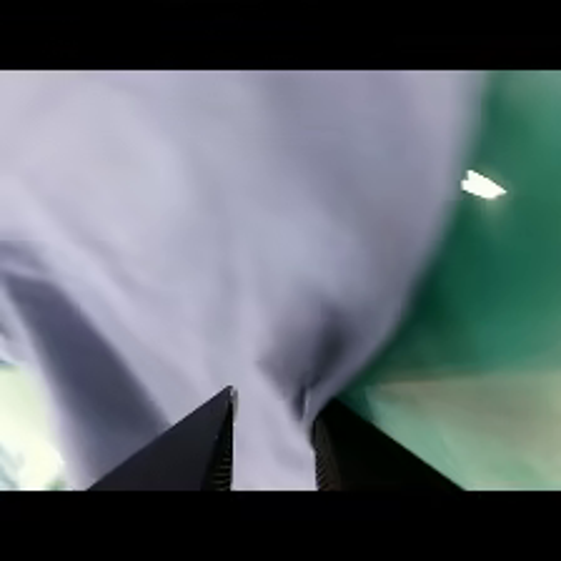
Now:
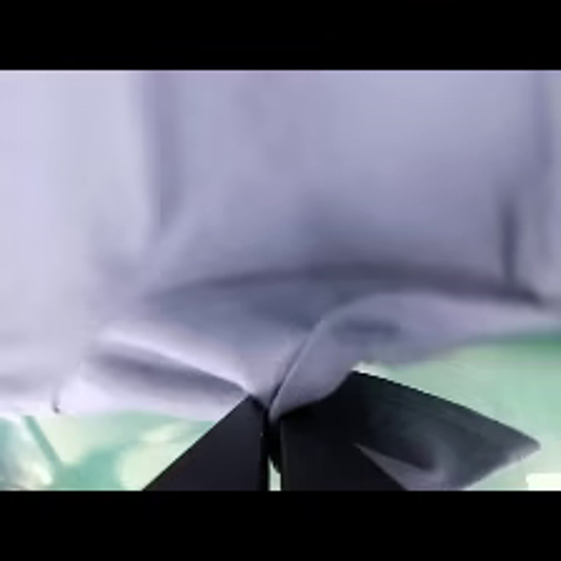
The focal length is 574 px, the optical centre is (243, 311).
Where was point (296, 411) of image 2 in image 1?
on the gripper
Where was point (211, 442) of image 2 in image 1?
on the gripper
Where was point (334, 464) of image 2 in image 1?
on the gripper
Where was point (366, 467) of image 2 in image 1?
on the gripper
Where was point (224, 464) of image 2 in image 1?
on the gripper
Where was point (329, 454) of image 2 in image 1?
on the gripper
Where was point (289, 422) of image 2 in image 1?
on the gripper
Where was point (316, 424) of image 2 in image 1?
on the gripper
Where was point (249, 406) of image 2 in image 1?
on the gripper
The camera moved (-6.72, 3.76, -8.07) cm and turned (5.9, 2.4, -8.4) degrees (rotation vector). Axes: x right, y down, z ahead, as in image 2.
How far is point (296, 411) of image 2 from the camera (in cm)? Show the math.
Match in image 1: it moves with the camera, so can't triangulate
Depth: about 14.5 cm
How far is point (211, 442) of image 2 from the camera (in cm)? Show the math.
Match in image 1: it moves with the camera, so can't triangulate
Depth: about 12.8 cm
